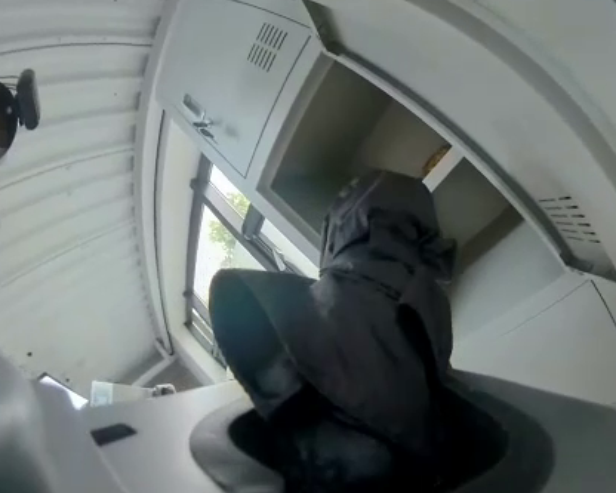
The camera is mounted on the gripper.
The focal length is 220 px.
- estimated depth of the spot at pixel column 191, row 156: 1.607 m
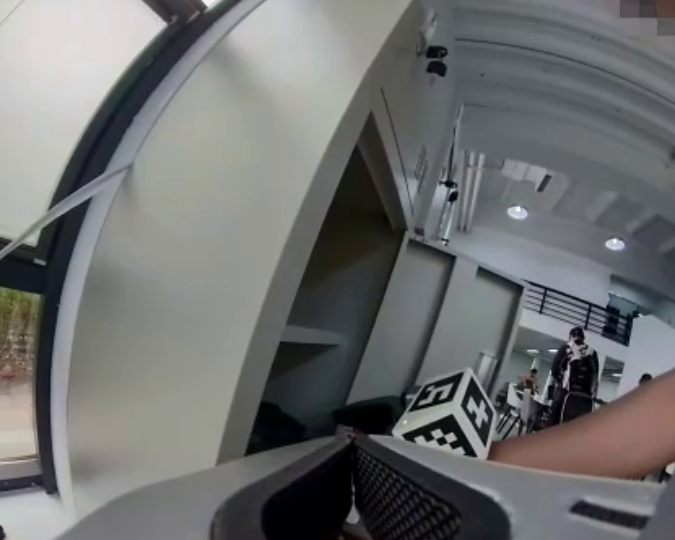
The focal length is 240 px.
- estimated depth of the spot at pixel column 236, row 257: 0.166 m
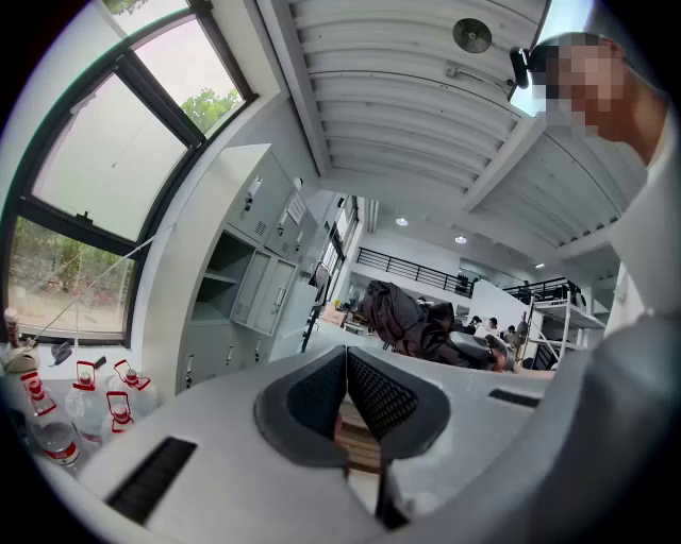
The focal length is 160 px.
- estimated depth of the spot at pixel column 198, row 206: 0.606 m
